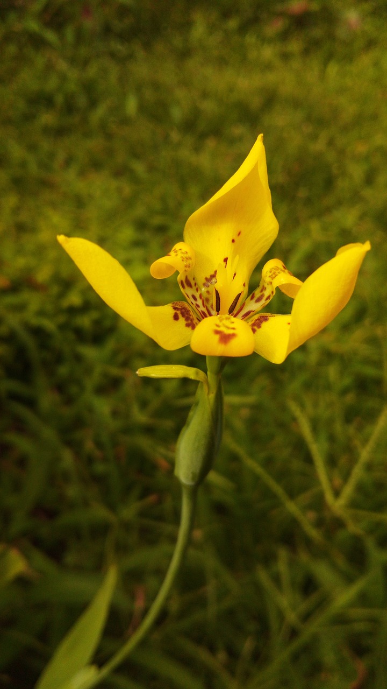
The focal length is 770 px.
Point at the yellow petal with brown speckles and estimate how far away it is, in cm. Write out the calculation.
Pixel: (222, 337)
Opposite edges: (192, 336), (253, 338)
Apparent size = sqrt((253 - 192)^2 + (338 - 336)^2) = 61 px
Actual size: about 1.3 cm
Distance from the camera = focal length * actual size / apparent size = 770 * 1.3 / 61 = 16.4 cm
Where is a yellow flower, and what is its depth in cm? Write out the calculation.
Pixel: (226, 278)
Opposite edges: (88, 278), (355, 278)
Apparent size = 355 - 88 = 267 px
Actual size: about 6.4 cm
Distance from the camera = focal length * actual size / apparent size = 770 * 6.4 / 267 = 18.5 cm
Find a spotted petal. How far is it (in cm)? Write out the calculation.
Pixel: (235, 219)
Opposite edges: (203, 283), (262, 137)
Apparent size = sqrt((262 - 203)^2 + (283 - 137)^2) = 157 px
Actual size: about 3.9 cm
Distance from the camera = focal length * actual size / apparent size = 770 * 3.9 / 157 = 19.1 cm
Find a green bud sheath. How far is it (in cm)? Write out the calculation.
Pixel: (200, 437)
Opposite edges: (187, 485), (219, 376)
Apparent size = sqrt((219 - 187)^2 + (485 - 376)^2) = 114 px
Actual size: about 2.7 cm
Distance from the camera = focal length * actual size / apparent size = 770 * 2.7 / 114 = 18.2 cm
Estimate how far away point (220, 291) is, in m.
0.197
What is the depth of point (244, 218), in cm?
19.2
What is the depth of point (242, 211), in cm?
19.1
